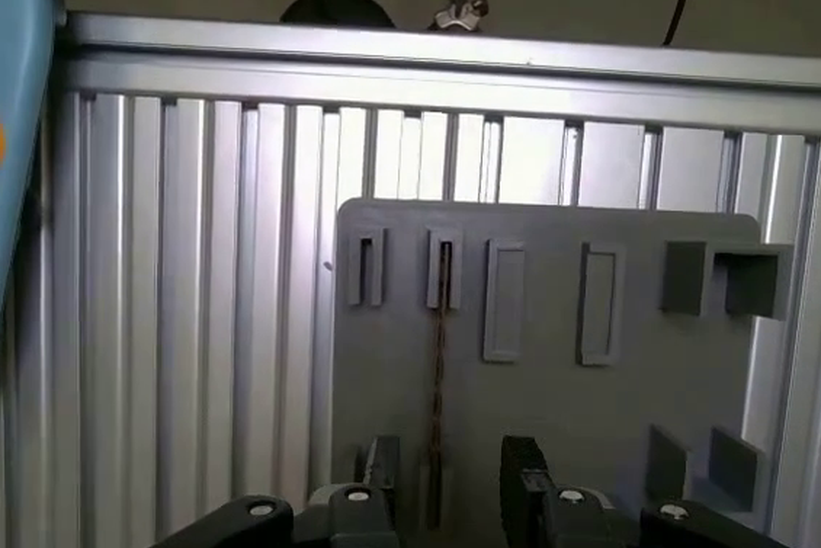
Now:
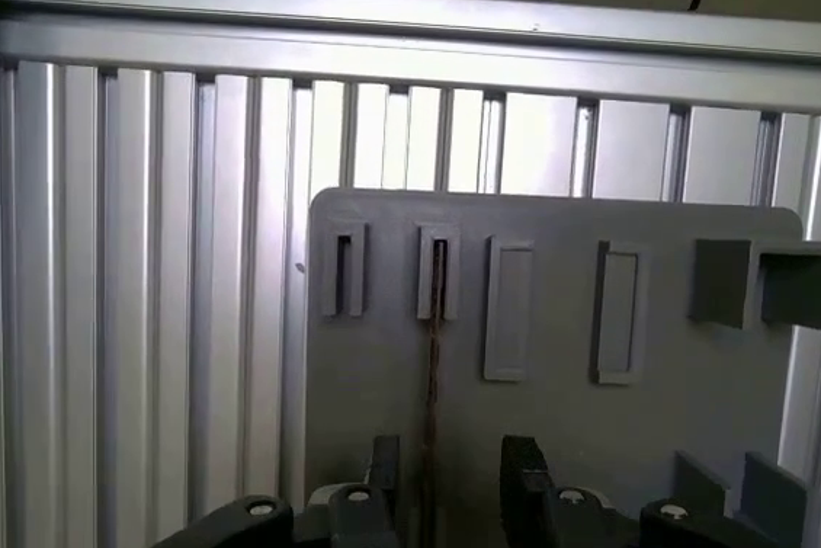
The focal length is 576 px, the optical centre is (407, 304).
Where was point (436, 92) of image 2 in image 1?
[444, 116]
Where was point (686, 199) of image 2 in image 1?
[659, 207]
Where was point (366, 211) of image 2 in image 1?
[385, 218]
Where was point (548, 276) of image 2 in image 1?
[539, 273]
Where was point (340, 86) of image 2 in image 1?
[363, 112]
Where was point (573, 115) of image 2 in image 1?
[561, 135]
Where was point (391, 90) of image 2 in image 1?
[406, 115]
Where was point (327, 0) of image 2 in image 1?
[352, 40]
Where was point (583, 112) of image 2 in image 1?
[571, 132]
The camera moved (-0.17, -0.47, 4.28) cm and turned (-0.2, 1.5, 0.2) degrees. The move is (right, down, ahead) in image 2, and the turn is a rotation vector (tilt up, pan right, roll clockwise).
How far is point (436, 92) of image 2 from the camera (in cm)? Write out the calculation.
Same point in image 1: (444, 116)
Lens distortion: small
With the camera's turn undone = (444, 116) rotated by (0.2, -1.5, -0.2) degrees = (428, 114)
Parallax in y = 114 − 92 = 22 px
Pixels from centre = 114 − 304 = -190 px
Depth = (focal length × move down − pixels from centre × move ahead) ÷ parallax = (576 × (-0.47) − (-190) × 4.28) ÷ 22 = (-270.72 − (-813.2)) ÷ 22 = 542.48 ÷ 22 = 24.7 cm
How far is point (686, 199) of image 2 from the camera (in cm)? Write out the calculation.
Same point in image 1: (659, 207)
Lens distortion: small
With the camera's turn undone = (659, 207) rotated by (0.2, -1.5, -0.2) degrees = (641, 205)
Parallax in x = 641 − 686 = -45 px
Pixels from centre = 641 − 407 = 234 px
Depth = (focal length × move right − pixels from centre × move ahead) ÷ parallax = (576 × (-0.17) − 234 × 4.28) ÷ (-45) = (-97.92 − 1001.52) ÷ (-45) = -1099.44 ÷ (-45) = 24.4 cm
